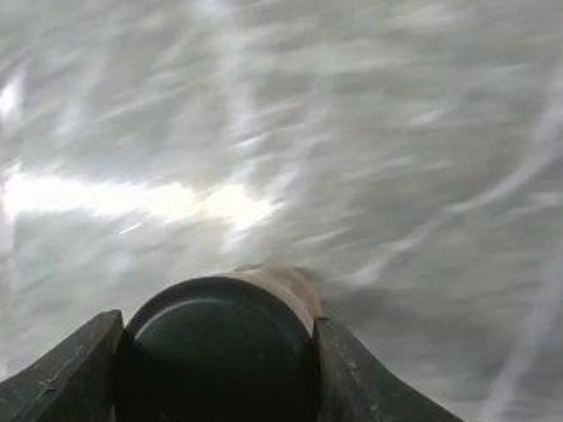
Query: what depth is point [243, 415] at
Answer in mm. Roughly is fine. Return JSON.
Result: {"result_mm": 125}
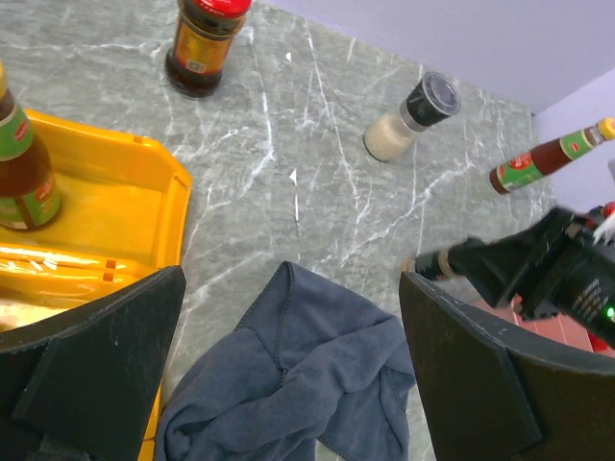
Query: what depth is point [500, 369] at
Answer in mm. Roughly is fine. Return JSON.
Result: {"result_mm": 71}
